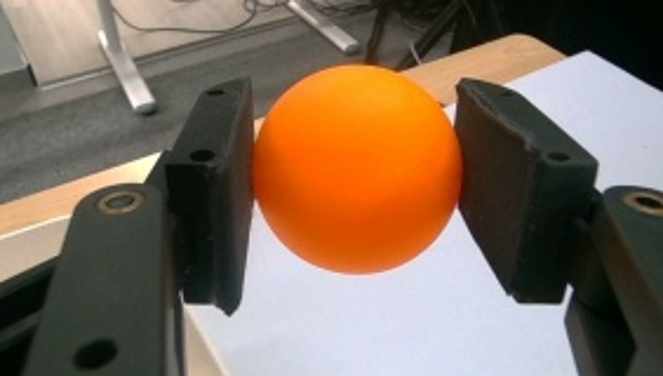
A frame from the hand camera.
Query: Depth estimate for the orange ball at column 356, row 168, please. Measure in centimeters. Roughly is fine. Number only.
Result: 10
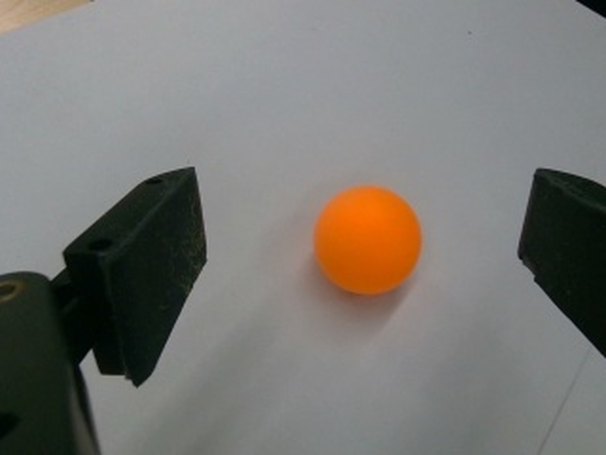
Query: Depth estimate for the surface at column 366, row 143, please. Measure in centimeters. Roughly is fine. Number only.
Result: 20
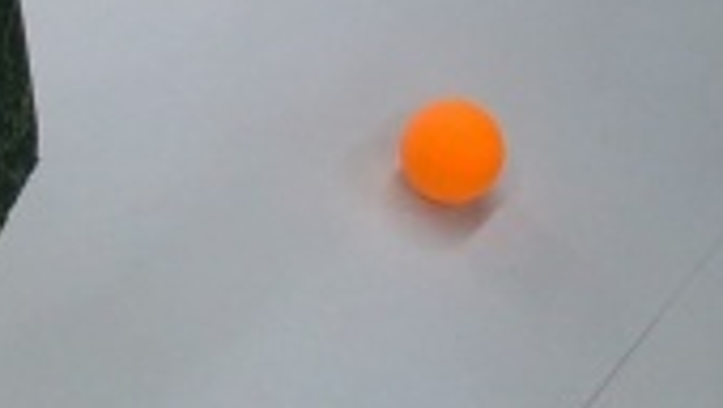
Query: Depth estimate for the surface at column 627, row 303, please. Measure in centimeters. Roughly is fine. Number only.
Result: 36
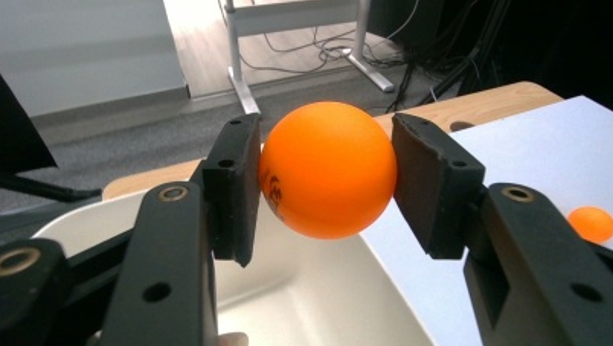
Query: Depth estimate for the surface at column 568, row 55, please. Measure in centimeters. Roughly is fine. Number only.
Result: 129
